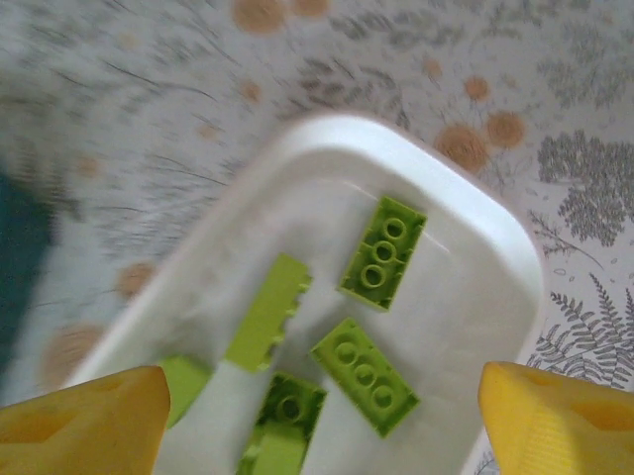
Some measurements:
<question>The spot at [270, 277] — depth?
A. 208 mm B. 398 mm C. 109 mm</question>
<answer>A</answer>
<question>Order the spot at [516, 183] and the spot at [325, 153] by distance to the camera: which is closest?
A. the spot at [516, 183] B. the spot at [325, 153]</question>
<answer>B</answer>
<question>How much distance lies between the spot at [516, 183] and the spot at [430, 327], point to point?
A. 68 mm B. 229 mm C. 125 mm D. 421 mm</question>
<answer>C</answer>
